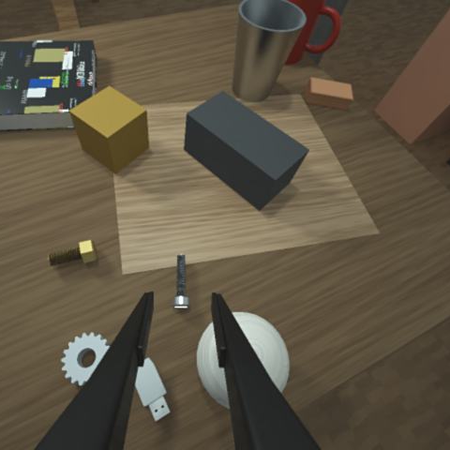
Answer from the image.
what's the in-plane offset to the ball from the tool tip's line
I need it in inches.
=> Right by 2.0 inches, then down by 1.9 inches.
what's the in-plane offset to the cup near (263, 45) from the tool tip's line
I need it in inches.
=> Right by 3.5 inches, then up by 6.7 inches.
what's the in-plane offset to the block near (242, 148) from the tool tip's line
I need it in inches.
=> Right by 2.2 inches, then up by 2.5 inches.
